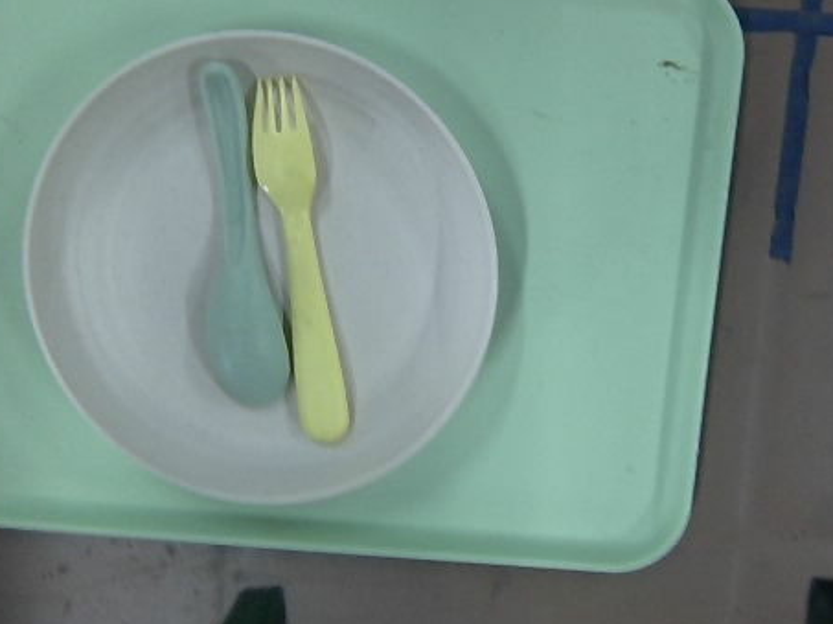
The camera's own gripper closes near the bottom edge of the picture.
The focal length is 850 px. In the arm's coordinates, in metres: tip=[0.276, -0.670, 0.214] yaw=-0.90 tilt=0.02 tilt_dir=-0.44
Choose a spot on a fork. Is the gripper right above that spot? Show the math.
Fork: at (284, 151)
Spot straight below the gripper: (501, 375)
Gap right in the picture ≈ -0.091 m
Gap up in the picture ≈ 0.101 m
Picture right, in the arm's axes = (cos(yaw), sin(yaw)) = (cos(-0.90), sin(-0.90)) = (0.622, -0.783)
Picture up, in the arm's axes = (-sin(yaw), cos(yaw)) = (0.783, 0.622)
Move = gap right × picture right + gap up × picture up = -0.091 × (0.622, -0.783) + 0.101 × (0.783, 0.622) = (0.022, 0.134) m
Target = tip + move = (0.276, -0.670) + (0.022, 0.134) = (0.298, -0.536) m
Length of the move = √(0.022² + 0.134²) = 0.136 m
Lined up (within 0.02 m)? 0.136 ≥ 0.02, so no
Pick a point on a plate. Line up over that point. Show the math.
Plate: at (120, 207)
Spot straight below the gripper: (501, 375)
Gap right in the picture ≈ -0.166 m
Gap up in the picture ≈ 0.081 m
Picture right, in the arm's axes = (cos(yaw), sin(yaw)) = (cos(-0.90), sin(-0.90)) = (0.622, -0.783)
Picture up, in the arm's axes = (-sin(yaw), cos(yaw)) = (0.783, 0.622)
Move = gap right × picture right + gap up × picture up = -0.166 × (0.622, -0.783) + 0.081 × (0.783, 0.622) = (-0.040, 0.180) m
Target = tip + move = (0.276, -0.670) + (-0.040, 0.180) = (0.236, -0.490) m
Length of the move = √((-0.040)² + 0.180²) = 0.184 m
Lined up before moving (within 0.02 m)? 0.184 ≥ 0.02, so no
